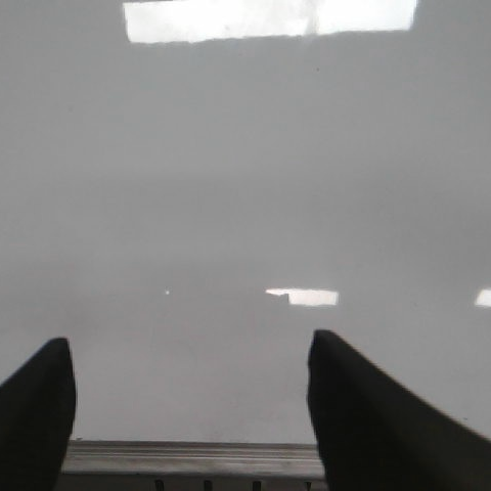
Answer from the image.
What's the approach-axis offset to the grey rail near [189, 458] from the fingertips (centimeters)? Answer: 13.6 centimeters
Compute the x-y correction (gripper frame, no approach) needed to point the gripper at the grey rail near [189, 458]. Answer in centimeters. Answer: left: 0.1 centimeters, down: 16.0 centimeters
